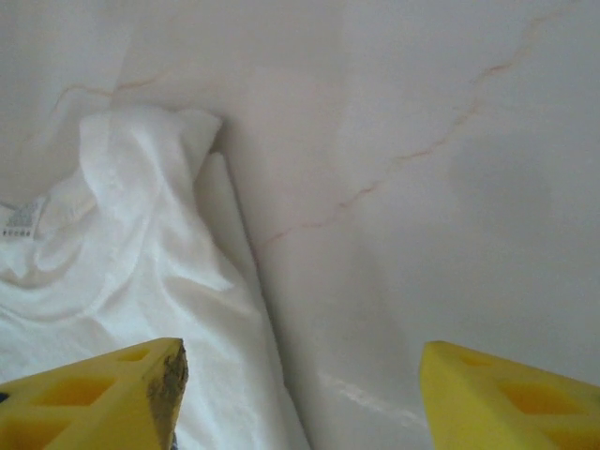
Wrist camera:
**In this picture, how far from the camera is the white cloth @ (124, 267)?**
about 17.7cm

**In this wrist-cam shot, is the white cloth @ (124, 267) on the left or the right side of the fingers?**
left

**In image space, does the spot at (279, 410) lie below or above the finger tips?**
below

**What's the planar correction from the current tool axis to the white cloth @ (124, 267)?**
8.6cm left, 2.6cm down

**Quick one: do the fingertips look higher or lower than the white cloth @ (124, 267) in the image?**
lower

